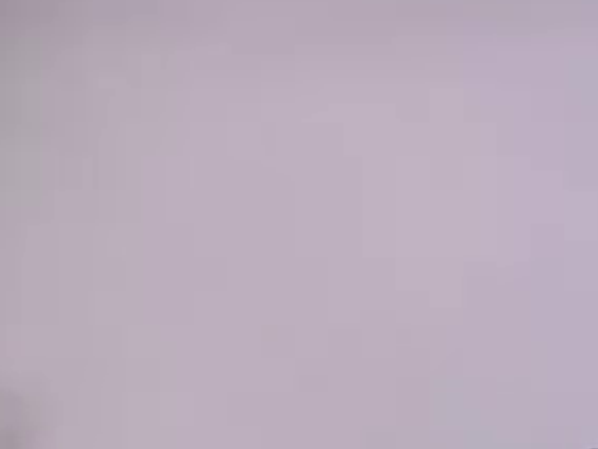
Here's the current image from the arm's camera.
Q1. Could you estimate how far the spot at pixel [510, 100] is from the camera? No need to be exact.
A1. 34 centimetres.

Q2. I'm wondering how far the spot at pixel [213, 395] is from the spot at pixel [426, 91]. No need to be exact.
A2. 15 centimetres.

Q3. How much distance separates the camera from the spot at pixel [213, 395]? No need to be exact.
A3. 26 centimetres.

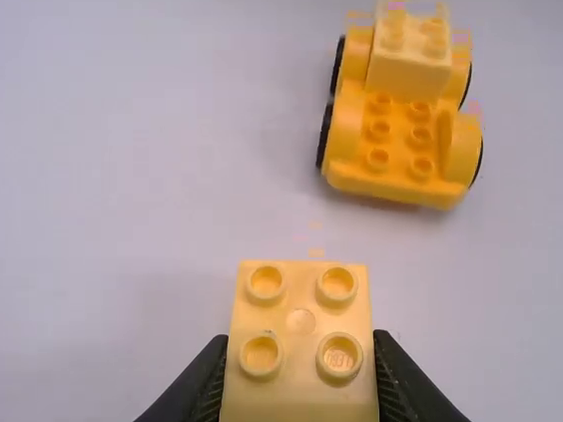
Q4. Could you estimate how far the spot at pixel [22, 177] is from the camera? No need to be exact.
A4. 16 centimetres.

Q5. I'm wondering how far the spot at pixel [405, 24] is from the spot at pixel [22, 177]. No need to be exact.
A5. 17 centimetres.

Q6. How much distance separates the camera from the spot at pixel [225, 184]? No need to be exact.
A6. 16 centimetres.

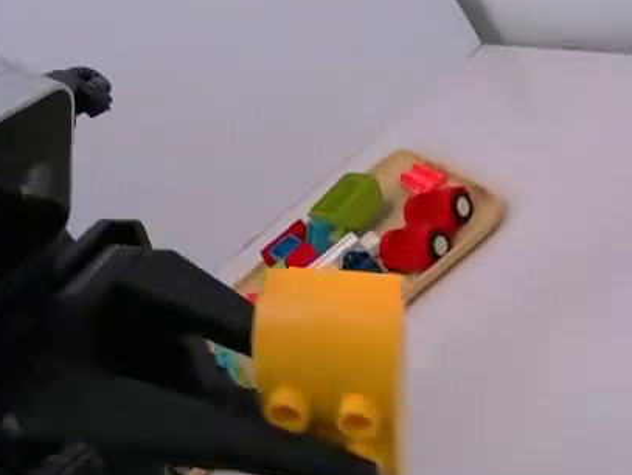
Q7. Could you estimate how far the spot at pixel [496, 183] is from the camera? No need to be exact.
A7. 55 centimetres.

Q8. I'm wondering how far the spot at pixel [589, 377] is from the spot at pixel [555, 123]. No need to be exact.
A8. 31 centimetres.

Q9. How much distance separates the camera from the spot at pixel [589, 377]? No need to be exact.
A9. 33 centimetres.

